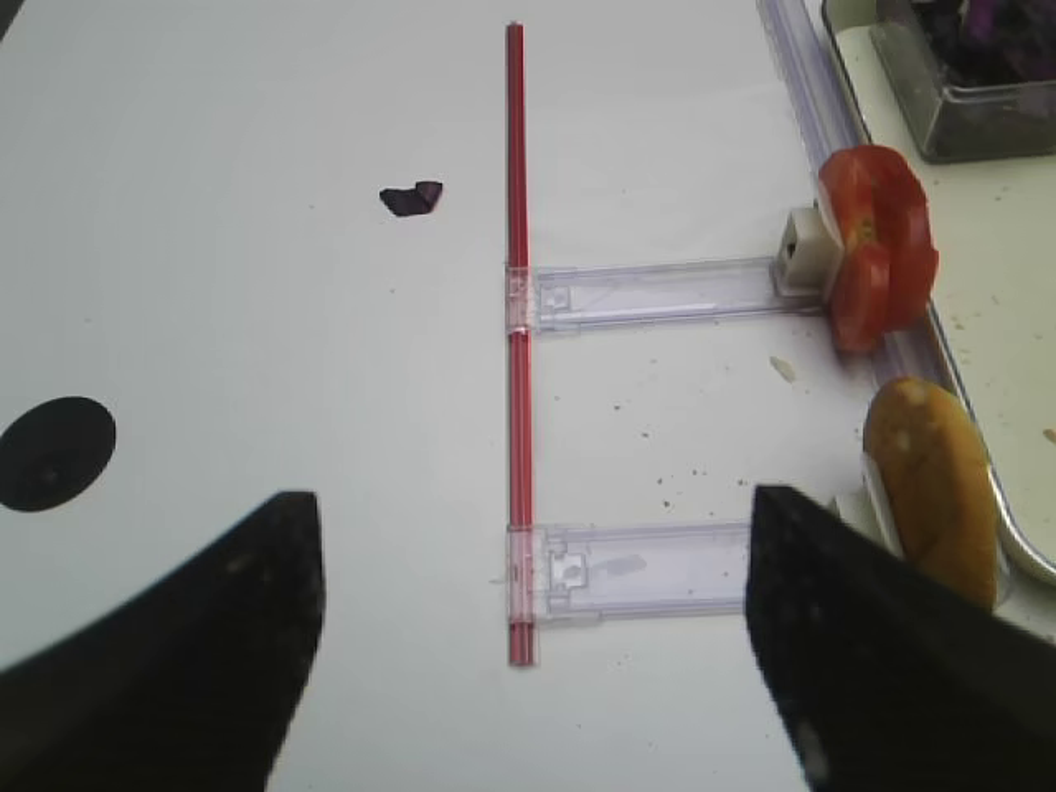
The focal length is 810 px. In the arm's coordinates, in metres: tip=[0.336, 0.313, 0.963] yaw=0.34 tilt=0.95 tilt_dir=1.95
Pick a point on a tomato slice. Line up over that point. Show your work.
Tomato slice: at (855, 304)
Going straight down, the gripper lands at: (562, 748)
Offset right in the picture ≈ 0.130 m
Offset up in the picture ≈ 0.163 m
Picture right, in the arm's axes = (cos(yaw), sin(yaw)) = (cos(0.34), sin(0.34)) = (0.943, 0.333)
Picture up, in the arm's axes = (-sin(yaw), cos(yaw)) = (-0.333, 0.943)
Move = offset right * picture right + offset up * picture up = 0.130 * (0.943, 0.333) + 0.163 * (-0.333, 0.943) = (0.068, 0.197) m
Target = tip + move = (0.336, 0.313) + (0.068, 0.197) = (0.404, 0.510) m
Distance to move = sqrt(0.068^2 + 0.197^2) = 0.208 m
Already lined up (within 0.02 m)? 0.208 >= 0.02, so no
